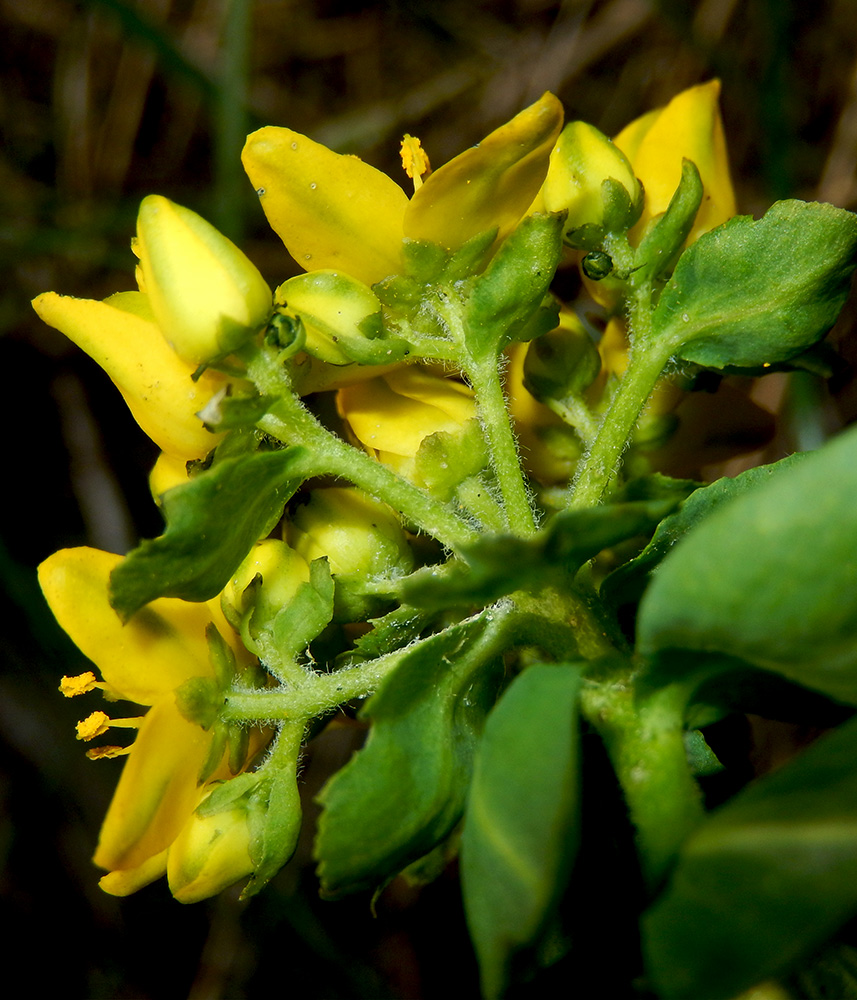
In real life, the green stem at <350, 457> is about 1 centimeter long.
The range from the camera to the yellow flower at <141, 683> is 6 centimeters.
